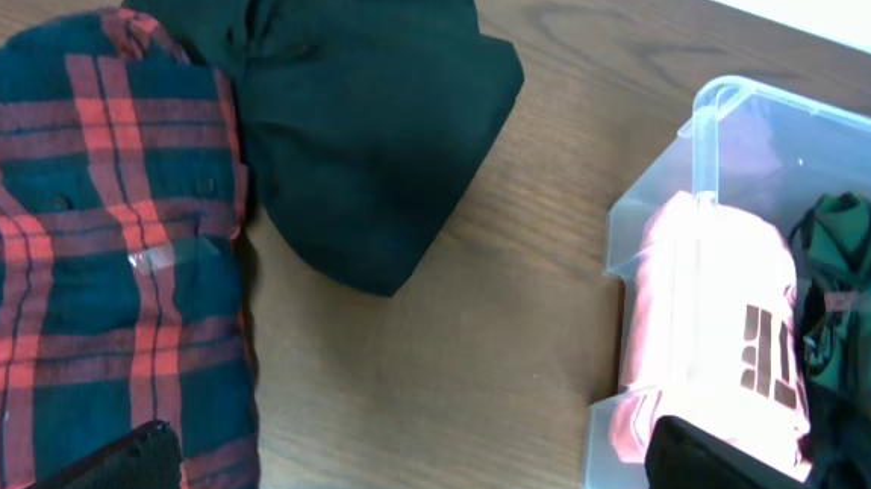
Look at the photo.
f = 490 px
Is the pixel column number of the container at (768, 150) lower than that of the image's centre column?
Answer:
no
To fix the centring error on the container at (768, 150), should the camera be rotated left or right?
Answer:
right
